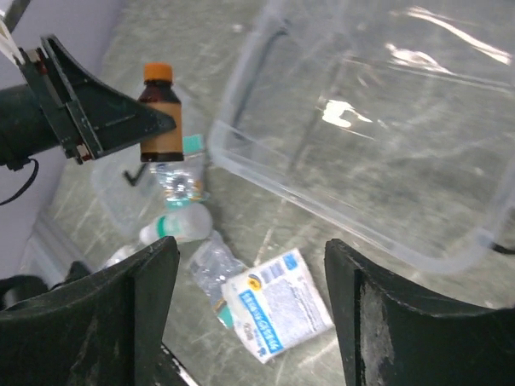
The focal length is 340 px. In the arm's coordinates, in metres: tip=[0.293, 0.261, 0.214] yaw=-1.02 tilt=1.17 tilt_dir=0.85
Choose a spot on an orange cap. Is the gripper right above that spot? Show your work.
Orange cap: pixel (153, 70)
Spot straight below the gripper: (381, 254)
Gap right in the picture ≈ -0.173 m
Gap up in the picture ≈ 0.179 m
Picture right, in the arm's axes = (cos(yaw), sin(yaw)) = (cos(-1.02), sin(-1.02)) = (0.523, -0.852)
Picture up, in the arm's axes = (-sin(yaw), cos(yaw)) = (0.852, 0.523)
Move = gap right × picture right + gap up × picture up = -0.173 × (0.523, -0.852) + 0.179 × (0.852, 0.523) = (0.062, 0.241) m
New position = tip + move = (0.293, 0.261) + (0.062, 0.241) = (0.355, 0.502) m
Length of the move = √(0.062² + 0.241²) = 0.249 m
Lined up (within 0.02 m)? 0.249 ≥ 0.02, so no
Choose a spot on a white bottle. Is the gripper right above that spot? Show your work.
White bottle: pixel (188, 223)
Spot straight below the gripper: (381, 254)
Gap right in the picture ≈ -0.213 m
Gap up in the picture ≈ 0.038 m
Picture right, in the arm's axes = (cos(yaw), sin(yaw)) = (cos(-1.02), sin(-1.02)) = (0.523, -0.852)
Picture up, in the arm's axes = (-sin(yaw), cos(yaw)) = (0.852, 0.523)
Move = gap right × picture right + gap up × picture up = -0.213 × (0.523, -0.852) + 0.038 × (0.852, 0.523) = (-0.079, 0.201) m
New position = tip + move = (0.293, 0.261) + (-0.079, 0.201) = (0.214, 0.462) m
Length of the move = √((-0.079)² + 0.201²) = 0.216 m
Lined up (within 0.02 m)? 0.216 ≥ 0.02, so no
